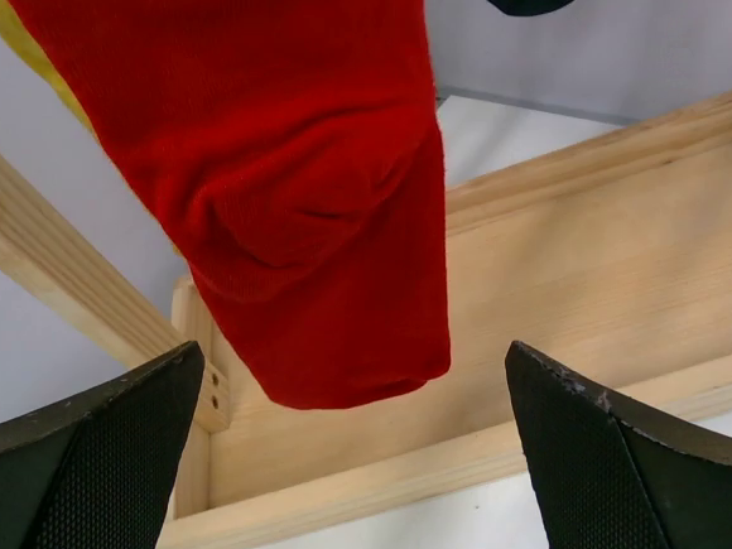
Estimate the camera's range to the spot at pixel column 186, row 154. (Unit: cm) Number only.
9.9
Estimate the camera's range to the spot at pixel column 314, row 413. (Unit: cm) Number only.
38.6
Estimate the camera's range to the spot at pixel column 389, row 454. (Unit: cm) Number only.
35.0
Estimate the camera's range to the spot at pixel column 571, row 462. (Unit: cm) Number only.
10.5
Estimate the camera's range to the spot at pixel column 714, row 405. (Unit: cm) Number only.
30.0
